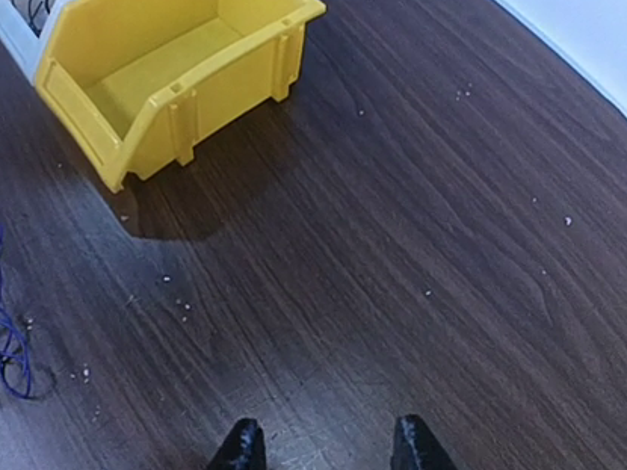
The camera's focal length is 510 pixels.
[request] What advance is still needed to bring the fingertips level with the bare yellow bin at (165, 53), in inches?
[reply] About 13 in
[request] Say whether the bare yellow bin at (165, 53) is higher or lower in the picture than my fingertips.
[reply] Higher
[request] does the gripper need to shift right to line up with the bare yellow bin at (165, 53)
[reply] No
